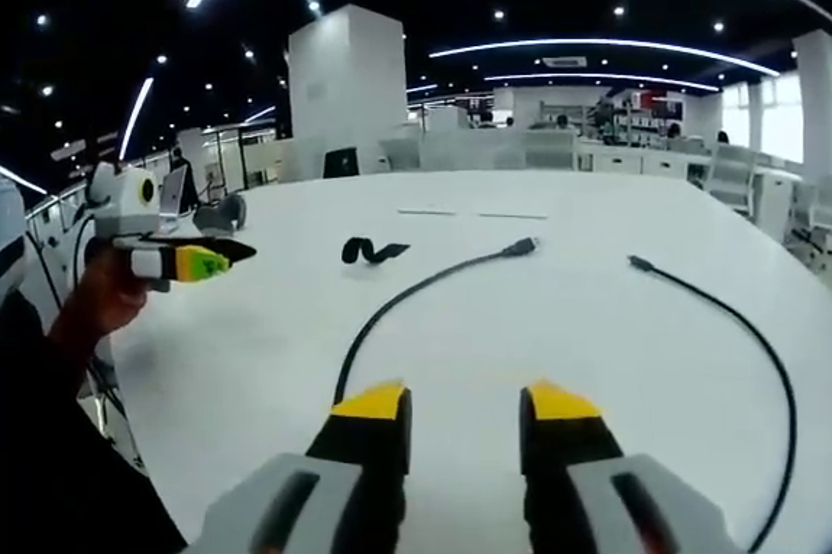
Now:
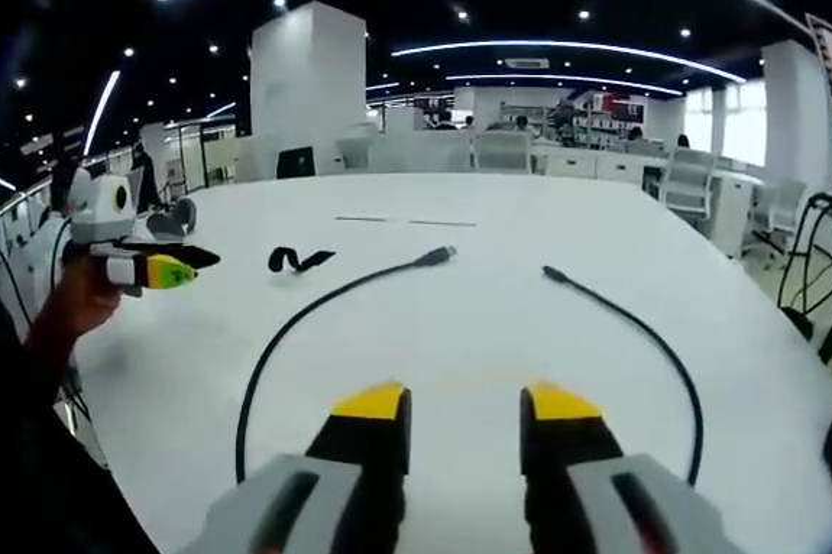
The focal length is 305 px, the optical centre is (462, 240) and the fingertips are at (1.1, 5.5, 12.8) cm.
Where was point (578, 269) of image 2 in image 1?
[657, 259]
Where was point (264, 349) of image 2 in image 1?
[350, 343]
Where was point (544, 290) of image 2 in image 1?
[624, 279]
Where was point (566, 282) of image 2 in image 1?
[652, 271]
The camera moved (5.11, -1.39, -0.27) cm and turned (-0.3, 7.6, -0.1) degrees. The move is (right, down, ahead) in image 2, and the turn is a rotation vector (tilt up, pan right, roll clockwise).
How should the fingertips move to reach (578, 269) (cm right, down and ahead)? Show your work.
In image 1: (657, 259)
Lens distortion: too large to triangulate
Depth by eye ≈ 35.1 cm
Right of the camera ≈ 14.1 cm
Down from the camera ≈ 3.6 cm
From the fingertips = (right, down, depth) - fingertips = (14.1, 3.6, 35.1) - (1.1, 5.5, 12.8) = (13.0, -1.9, 22.3) cm
Between the fingers? no
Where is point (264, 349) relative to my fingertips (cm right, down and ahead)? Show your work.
In image 1: (350, 343)
Lens distortion: too large to triangulate
Depth by eye ≈ 21.3 cm
Right of the camera ≈ -17.3 cm
Down from the camera ≈ 9.5 cm
From the fingertips = (right, down, depth) - fingertips = (-17.3, 9.5, 21.3) - (1.1, 5.5, 12.8) = (-18.4, 4.0, 8.5) cm
Between the fingers? no
